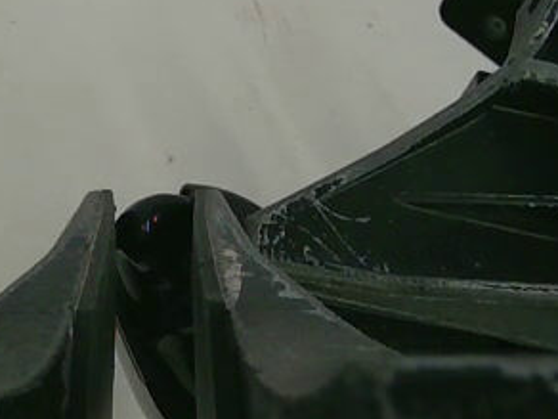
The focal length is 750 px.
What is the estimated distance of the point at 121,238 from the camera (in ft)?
0.458

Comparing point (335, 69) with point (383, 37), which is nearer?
point (335, 69)

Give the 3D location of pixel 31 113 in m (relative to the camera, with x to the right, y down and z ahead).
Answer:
(-0.115, -0.044, 0.333)

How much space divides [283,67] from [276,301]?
1.204 feet

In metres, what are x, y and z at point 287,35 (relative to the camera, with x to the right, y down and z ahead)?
(0.005, -0.110, 0.468)

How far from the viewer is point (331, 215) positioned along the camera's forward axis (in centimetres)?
15.2

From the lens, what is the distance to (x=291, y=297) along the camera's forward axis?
0.316 ft

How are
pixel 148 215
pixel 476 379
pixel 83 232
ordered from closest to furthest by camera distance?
1. pixel 476 379
2. pixel 83 232
3. pixel 148 215

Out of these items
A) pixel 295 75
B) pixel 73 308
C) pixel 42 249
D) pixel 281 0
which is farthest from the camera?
pixel 281 0

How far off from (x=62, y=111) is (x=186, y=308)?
0.226 m

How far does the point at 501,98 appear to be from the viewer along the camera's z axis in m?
0.176

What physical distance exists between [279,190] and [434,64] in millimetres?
205

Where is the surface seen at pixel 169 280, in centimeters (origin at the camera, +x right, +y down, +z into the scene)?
(-2.1, 1.3, 14.2)

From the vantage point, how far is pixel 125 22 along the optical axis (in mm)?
400

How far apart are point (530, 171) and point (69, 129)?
23.0 cm

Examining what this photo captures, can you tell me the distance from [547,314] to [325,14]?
0.390 m

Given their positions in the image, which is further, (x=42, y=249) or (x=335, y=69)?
(x=335, y=69)

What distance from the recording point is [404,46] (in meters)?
0.528

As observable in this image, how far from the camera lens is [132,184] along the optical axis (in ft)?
1.122

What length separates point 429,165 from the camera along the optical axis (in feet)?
0.539

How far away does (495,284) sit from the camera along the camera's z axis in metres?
0.145

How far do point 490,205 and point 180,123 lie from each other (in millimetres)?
243

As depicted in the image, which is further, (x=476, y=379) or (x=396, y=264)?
(x=396, y=264)
